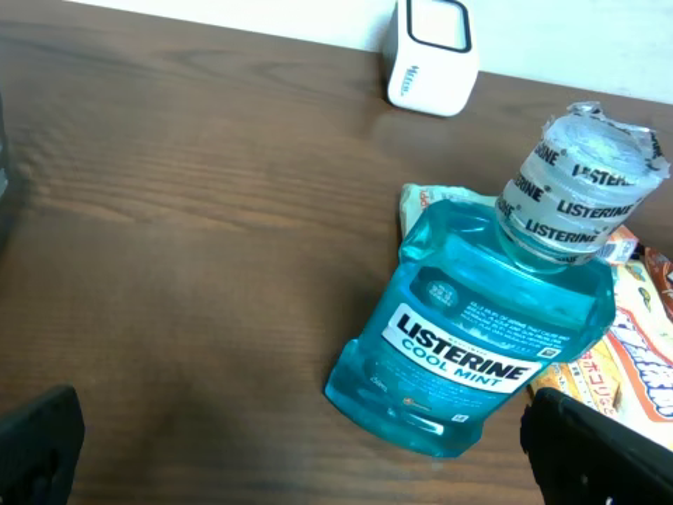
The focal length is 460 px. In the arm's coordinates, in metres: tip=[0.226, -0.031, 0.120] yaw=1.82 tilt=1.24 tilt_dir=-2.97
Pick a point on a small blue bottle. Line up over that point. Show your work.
Small blue bottle: at (495, 309)
Going straight down, the gripper lands: below the picture
Error right in the picture ≈ 0.073 m
Error up in the picture ≈ 0.052 m
Picture right, in the arm's axes = (cos(yaw), sin(yaw)) = (cos(1.82), sin(1.82)) = (-0.247, 0.969)
Picture up, in the arm's axes = (-sin(yaw), cos(yaw)) = (-0.969, -0.247)
Move = error right × picture right + error up × picture up = 0.073 × (-0.247, 0.969) + 0.052 × (-0.969, -0.247) = (-0.068, 0.058) m
Goal = tip + move = (0.226, -0.031) + (-0.068, 0.058) = (0.158, 0.027) m
Length of the move = √((-0.068)² + 0.058²) = 0.089 m
Lined up to begin with (within 0.02 m)? 0.089 ≥ 0.02, so no
